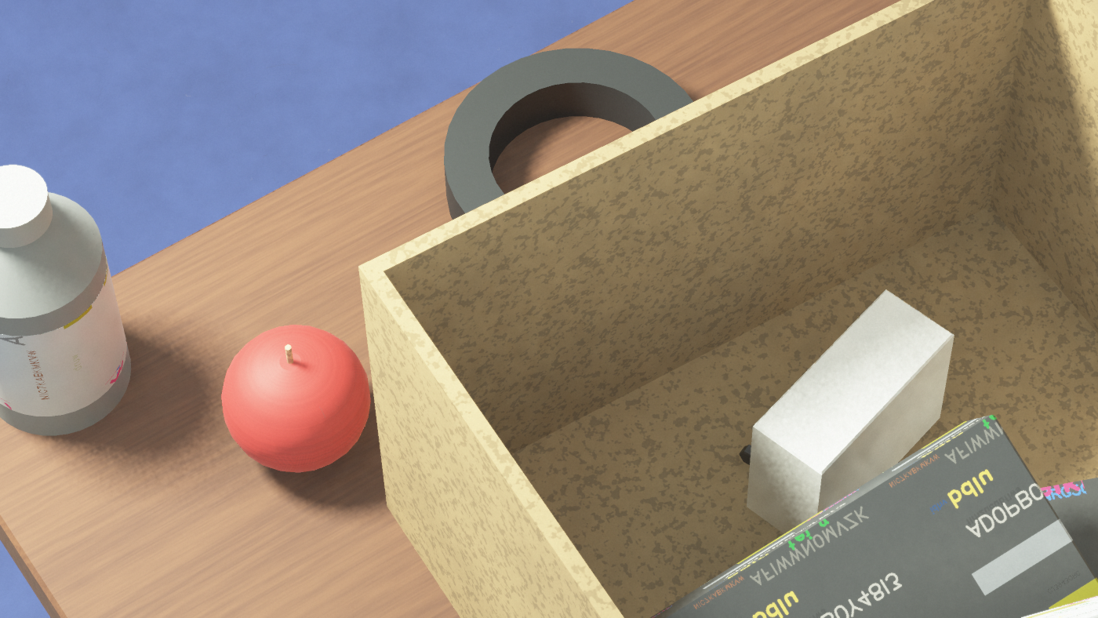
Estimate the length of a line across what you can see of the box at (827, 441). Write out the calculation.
Real size ≈ 10.5 cm
Opposite edges: (757, 514), (940, 326)
Size in the image = √((940 - 757)² + (514 - 326)²) = 262 px
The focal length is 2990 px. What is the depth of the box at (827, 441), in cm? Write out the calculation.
Depth = focal length · real size / size in the image = 2990 · 10.5 / 262 = 119.8 cm
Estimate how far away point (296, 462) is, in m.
1.192
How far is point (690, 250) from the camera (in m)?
1.177
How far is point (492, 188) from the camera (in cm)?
127.1
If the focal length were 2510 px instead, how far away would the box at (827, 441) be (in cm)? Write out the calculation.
Depth = focal length · real size / size in the image = 2510 · 10.5 / 262 = 100.6 cm
